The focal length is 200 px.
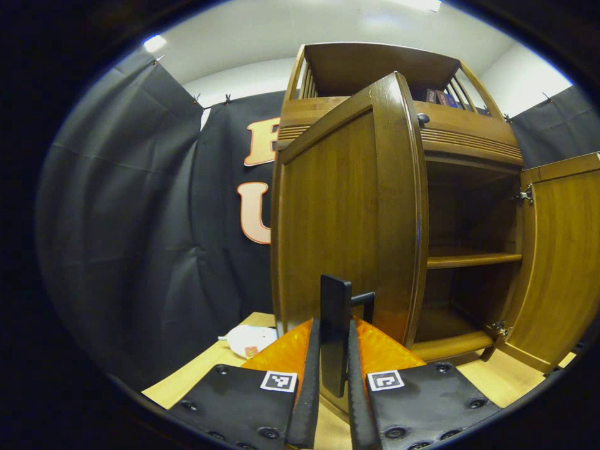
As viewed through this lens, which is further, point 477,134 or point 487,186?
point 487,186

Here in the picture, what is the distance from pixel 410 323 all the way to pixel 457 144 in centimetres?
37.8

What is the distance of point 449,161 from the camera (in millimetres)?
280

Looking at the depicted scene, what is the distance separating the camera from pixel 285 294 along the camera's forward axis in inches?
13.15

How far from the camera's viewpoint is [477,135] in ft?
0.81

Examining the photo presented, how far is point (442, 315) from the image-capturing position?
48.6cm

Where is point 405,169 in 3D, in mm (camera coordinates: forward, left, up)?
(113, -68, 42)

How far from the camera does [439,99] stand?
1.415ft

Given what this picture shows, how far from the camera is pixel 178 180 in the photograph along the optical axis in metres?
0.79

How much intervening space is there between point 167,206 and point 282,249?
2.225 ft

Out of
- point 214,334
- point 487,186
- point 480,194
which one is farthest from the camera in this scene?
point 214,334

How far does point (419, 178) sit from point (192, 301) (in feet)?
3.13

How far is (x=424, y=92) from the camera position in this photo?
521 mm

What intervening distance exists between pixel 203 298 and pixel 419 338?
883 mm

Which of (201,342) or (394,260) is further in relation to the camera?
(201,342)

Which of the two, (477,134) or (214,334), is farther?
(214,334)

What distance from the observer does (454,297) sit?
1.798 feet

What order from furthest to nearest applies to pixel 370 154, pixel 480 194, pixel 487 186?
pixel 480 194, pixel 487 186, pixel 370 154

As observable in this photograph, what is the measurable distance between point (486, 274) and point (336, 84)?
0.96 meters

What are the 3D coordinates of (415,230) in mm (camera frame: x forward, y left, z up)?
(105, -69, -3)

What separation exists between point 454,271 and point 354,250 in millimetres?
687

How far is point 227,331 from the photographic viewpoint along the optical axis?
0.86m

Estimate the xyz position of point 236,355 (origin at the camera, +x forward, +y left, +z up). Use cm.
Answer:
(46.3, 21.3, -43.9)
